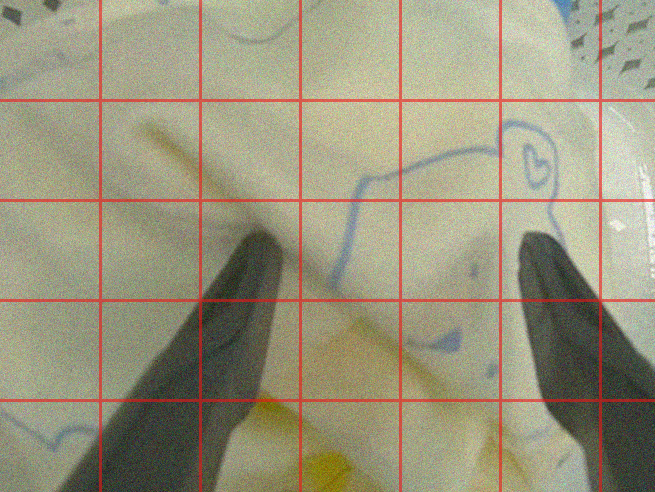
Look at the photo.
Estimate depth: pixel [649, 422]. around 6.8 centimetres
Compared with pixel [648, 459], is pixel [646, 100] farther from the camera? yes
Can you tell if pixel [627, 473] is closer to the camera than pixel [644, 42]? yes
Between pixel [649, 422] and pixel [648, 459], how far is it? around 0.4 centimetres
